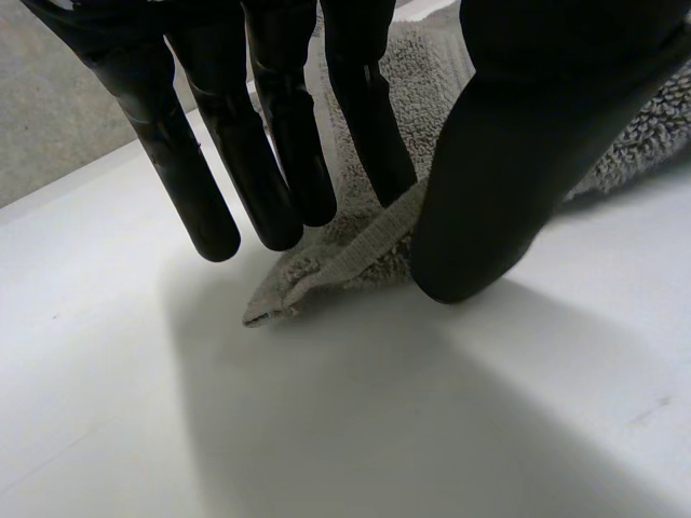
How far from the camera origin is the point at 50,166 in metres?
0.54

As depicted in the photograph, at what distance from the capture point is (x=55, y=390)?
14.3cm

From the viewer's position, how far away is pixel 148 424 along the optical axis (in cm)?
11.4

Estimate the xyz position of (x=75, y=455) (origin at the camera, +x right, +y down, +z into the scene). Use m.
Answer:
(-0.074, 0.053, 0.115)

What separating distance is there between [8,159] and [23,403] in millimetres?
515

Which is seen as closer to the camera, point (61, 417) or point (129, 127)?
point (61, 417)

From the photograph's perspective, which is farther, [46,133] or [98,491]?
[46,133]

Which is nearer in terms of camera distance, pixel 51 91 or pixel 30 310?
pixel 30 310

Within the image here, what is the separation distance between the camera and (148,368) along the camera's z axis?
134mm

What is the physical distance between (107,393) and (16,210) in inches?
17.71

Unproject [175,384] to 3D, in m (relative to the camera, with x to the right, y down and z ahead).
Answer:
(-0.050, 0.036, 0.123)

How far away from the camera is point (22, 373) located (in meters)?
0.16

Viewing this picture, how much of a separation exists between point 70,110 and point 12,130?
0.07 meters

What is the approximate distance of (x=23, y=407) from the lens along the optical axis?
0.14 m

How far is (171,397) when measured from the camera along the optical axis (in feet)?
0.39

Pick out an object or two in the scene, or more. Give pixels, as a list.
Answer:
- cloth (356, 243)

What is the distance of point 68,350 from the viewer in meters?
0.16

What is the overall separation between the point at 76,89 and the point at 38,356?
1.610ft
